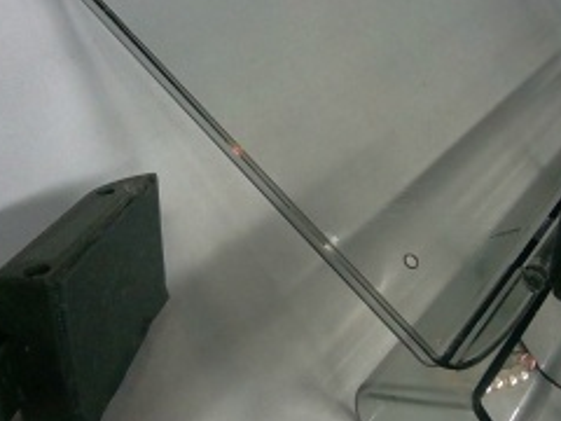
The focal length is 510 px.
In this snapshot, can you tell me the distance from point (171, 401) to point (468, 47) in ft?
0.496

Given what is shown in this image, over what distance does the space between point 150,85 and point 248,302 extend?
0.055 m

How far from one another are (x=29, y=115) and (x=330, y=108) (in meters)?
0.075

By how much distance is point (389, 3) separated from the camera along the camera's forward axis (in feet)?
0.534

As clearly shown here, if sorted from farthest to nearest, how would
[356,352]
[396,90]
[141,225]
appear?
[396,90] > [356,352] > [141,225]

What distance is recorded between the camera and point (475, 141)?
168mm

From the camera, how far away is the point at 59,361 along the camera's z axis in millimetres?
63

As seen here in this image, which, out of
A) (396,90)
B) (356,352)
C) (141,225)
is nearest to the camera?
(141,225)

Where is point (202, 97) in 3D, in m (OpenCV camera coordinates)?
(-0.019, -0.028, 0.124)

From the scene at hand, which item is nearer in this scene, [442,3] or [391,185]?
[391,185]

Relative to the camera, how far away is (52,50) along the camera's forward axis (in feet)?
0.359

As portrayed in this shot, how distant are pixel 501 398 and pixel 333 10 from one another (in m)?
0.126

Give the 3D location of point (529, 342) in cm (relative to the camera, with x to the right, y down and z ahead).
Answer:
(7.9, 4.2, 15.7)

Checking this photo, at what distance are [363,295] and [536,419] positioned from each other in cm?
7.2

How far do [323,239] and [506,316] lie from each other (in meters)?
0.050

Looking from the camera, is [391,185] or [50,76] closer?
[50,76]

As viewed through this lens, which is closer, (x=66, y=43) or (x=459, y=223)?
(x=66, y=43)

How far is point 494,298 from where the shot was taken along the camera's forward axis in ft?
0.314

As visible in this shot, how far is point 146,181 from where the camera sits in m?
0.088

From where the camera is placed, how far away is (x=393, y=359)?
0.436 ft

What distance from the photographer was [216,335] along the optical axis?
0.113m

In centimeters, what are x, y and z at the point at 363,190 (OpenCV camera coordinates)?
(2.3, -0.6, 14.1)

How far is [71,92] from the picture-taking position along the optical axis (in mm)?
109
